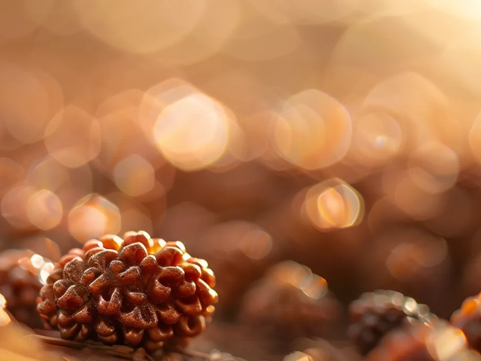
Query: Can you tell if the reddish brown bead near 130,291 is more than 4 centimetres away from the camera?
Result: yes
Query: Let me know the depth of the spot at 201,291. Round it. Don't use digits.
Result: nine centimetres
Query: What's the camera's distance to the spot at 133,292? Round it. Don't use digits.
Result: nine centimetres
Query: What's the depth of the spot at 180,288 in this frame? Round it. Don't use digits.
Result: nine centimetres
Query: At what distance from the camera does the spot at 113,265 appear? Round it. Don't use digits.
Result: nine centimetres
